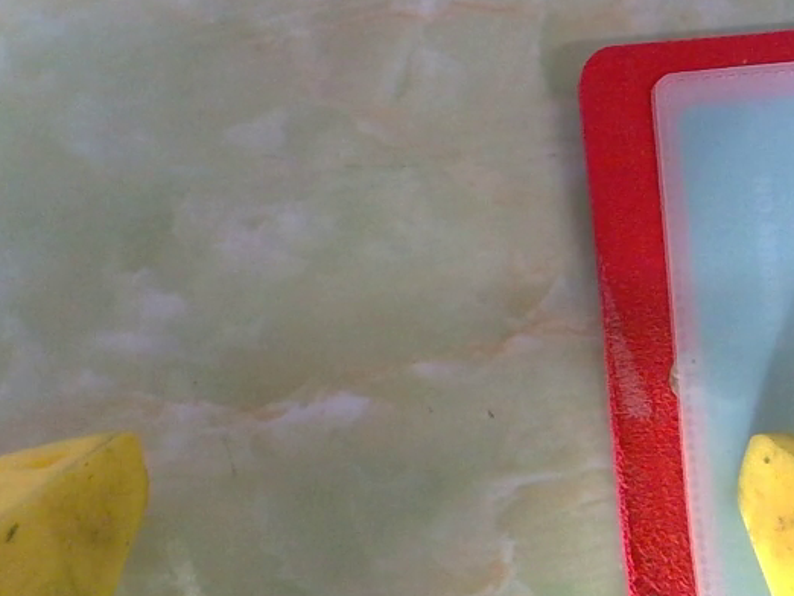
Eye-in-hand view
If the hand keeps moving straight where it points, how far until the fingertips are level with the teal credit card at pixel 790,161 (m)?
0.021 m
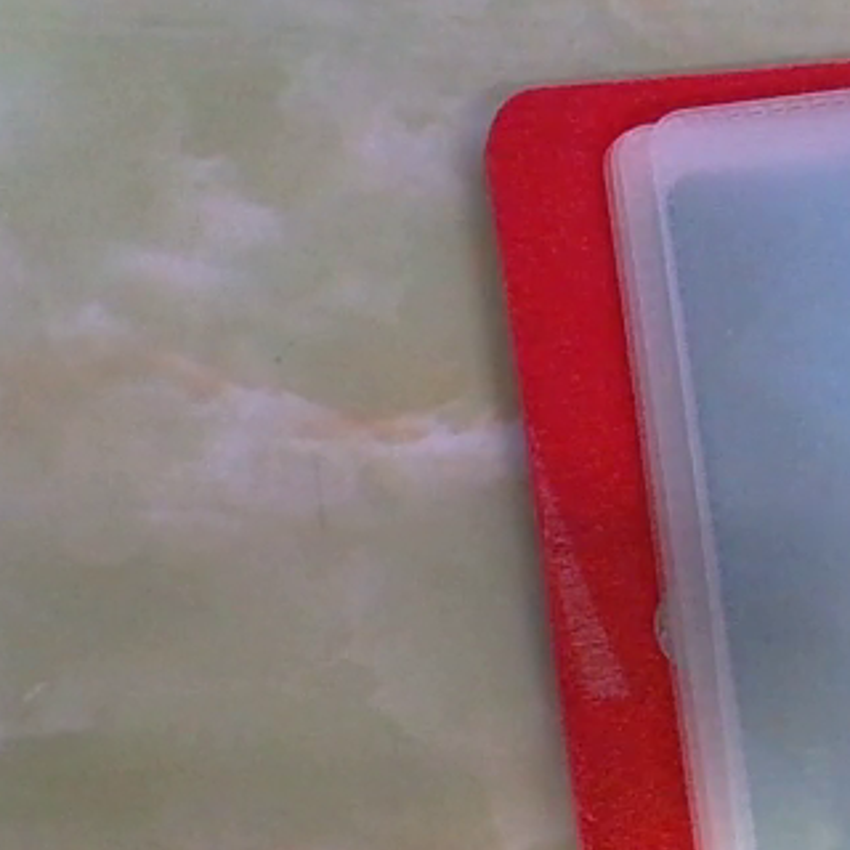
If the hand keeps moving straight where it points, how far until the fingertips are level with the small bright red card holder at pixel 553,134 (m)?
0.037 m
